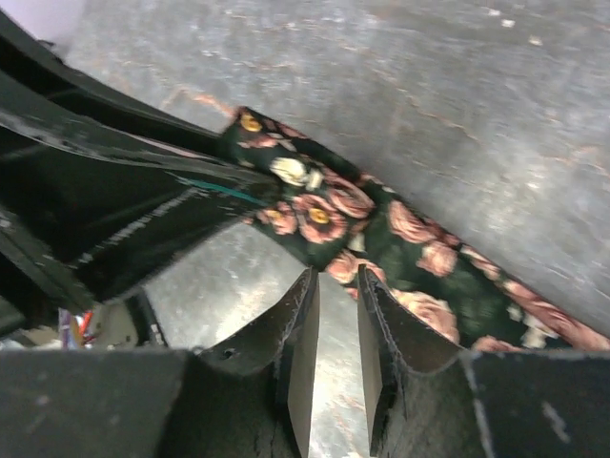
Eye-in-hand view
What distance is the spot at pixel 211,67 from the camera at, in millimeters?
282
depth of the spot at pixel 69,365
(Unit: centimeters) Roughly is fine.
4
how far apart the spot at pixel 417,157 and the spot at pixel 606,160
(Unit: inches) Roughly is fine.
3
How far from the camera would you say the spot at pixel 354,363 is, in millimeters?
198
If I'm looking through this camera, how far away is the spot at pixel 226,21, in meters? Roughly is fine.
0.27
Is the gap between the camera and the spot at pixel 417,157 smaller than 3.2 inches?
no
